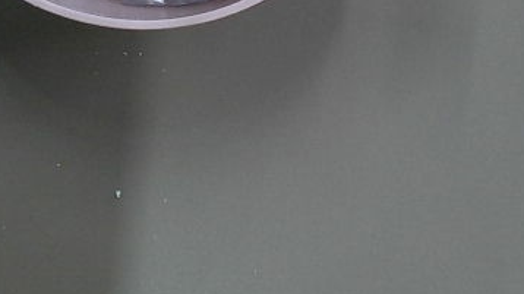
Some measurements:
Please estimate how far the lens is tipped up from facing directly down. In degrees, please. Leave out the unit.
5
